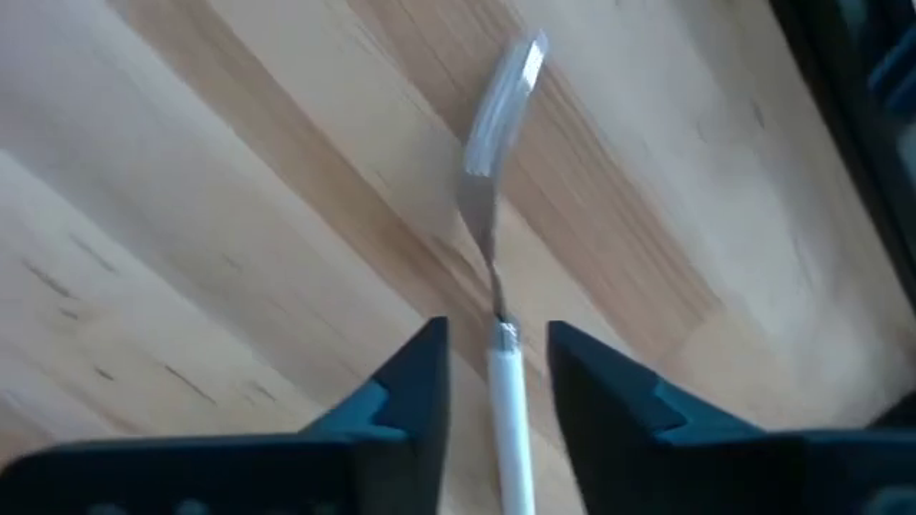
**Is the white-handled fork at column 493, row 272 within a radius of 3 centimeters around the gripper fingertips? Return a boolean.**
False

